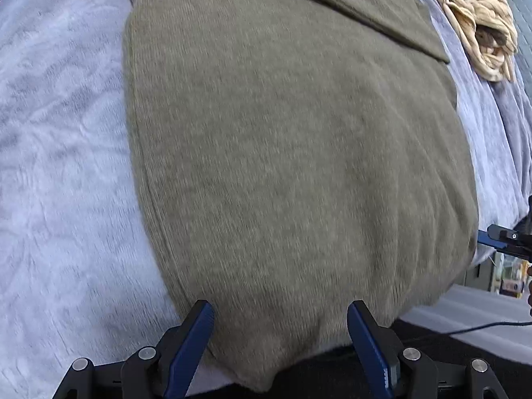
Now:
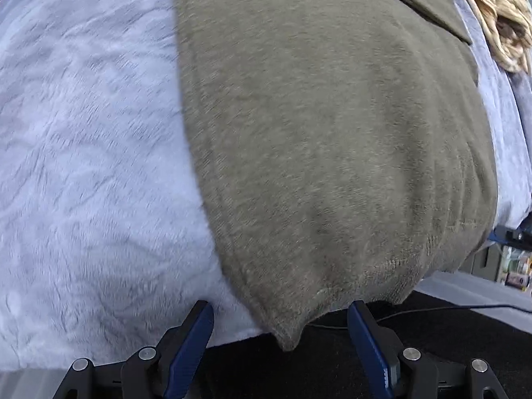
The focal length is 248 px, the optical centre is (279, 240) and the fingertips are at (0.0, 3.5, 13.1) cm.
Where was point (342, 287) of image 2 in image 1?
[302, 348]
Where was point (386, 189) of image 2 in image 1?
[343, 255]
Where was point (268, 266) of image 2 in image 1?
[229, 341]
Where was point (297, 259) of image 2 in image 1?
[254, 333]
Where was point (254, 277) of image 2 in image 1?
[218, 349]
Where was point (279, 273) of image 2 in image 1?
[240, 345]
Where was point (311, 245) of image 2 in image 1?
[266, 318]
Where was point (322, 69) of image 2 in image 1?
[277, 135]
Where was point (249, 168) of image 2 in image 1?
[203, 259]
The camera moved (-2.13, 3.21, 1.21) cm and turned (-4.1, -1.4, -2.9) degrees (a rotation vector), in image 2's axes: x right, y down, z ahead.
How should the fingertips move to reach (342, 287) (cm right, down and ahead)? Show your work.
Match in image 1: (302, 348)
Lens distortion: too large to triangulate
Estimated depth: about 14.0 cm
Right of the camera: about 3.7 cm
Down from the camera: about 2.7 cm
Offset = (right, down, depth) - fingertips = (3.7, 2.7, 14.0) - (0.0, 3.5, 13.1) = (3.7, -0.8, 0.9) cm
If I closed now, would that point be between the fingertips? maybe
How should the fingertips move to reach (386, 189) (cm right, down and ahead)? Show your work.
Match in image 1: (343, 255)
Lens distortion: too large to triangulate
Estimated depth: about 14.1 cm
Right of the camera: about 6.6 cm
Down from the camera: about -3.2 cm
Offset = (right, down, depth) - fingertips = (6.6, -3.2, 14.1) - (0.0, 3.5, 13.1) = (6.6, -6.7, 1.0) cm
If I closed now, would that point be between the fingertips? no
